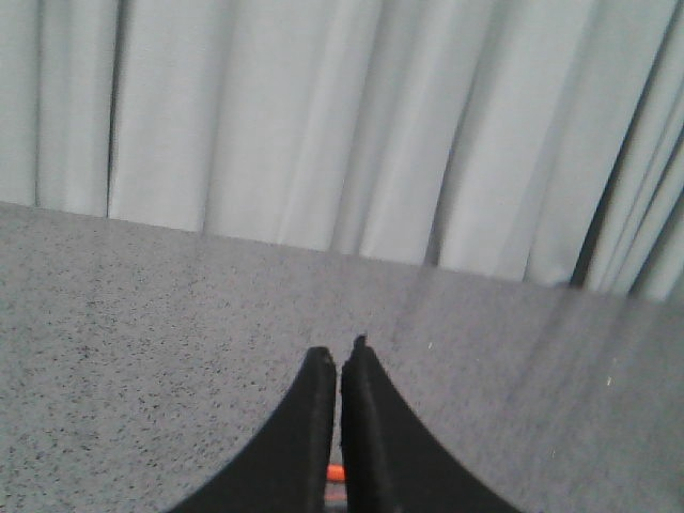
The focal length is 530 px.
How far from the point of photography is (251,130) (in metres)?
0.615

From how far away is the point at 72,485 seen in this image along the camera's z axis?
28.8 cm

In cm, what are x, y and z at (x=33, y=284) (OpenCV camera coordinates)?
(-26.3, 4.2, 45.3)

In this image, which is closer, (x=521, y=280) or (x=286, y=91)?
(x=286, y=91)

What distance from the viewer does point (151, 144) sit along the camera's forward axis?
0.583m

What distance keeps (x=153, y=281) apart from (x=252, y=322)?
0.106 metres

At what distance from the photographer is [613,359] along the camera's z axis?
0.608m

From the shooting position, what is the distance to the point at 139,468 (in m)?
0.309

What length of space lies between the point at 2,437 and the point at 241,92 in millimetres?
414

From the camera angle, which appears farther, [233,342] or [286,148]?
[286,148]

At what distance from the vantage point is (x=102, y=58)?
1.769ft

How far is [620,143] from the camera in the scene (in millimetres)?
690

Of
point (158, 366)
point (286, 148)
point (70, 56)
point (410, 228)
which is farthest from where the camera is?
point (410, 228)

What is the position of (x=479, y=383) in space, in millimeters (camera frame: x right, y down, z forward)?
(127, 137, 491)

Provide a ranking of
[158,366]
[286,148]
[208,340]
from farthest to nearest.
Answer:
1. [286,148]
2. [208,340]
3. [158,366]

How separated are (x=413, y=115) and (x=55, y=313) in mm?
422

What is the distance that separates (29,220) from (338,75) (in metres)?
0.361

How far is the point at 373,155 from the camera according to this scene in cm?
65.5

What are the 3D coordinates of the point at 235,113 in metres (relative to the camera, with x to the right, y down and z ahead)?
(-0.123, -0.140, 0.609)

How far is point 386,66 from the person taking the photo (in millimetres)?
620

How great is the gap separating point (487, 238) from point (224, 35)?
41.2 cm

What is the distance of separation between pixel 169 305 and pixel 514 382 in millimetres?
332

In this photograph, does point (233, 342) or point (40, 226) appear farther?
point (40, 226)
